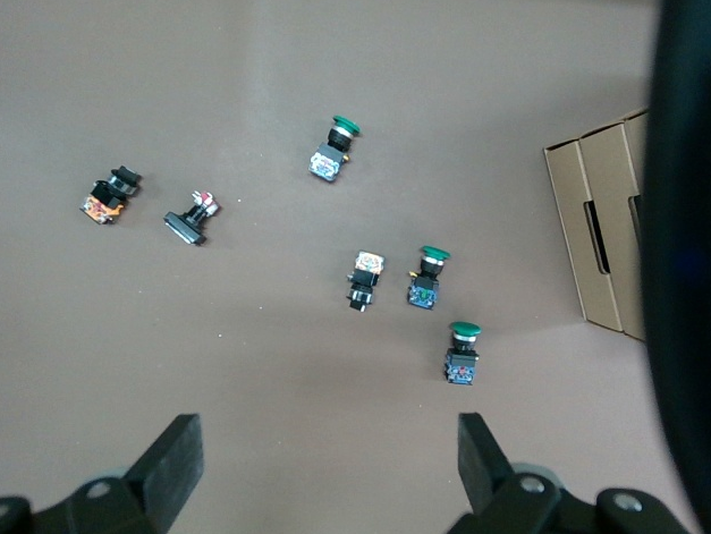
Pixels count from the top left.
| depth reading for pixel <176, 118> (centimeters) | 57.5 |
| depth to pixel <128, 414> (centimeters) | 60.9 |
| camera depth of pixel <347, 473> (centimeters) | 61.8 |
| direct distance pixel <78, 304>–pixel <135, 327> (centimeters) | 8.2 |
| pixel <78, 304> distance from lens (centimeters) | 59.5 |
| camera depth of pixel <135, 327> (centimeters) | 59.8 |
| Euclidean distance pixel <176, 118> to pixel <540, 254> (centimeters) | 51.9 |
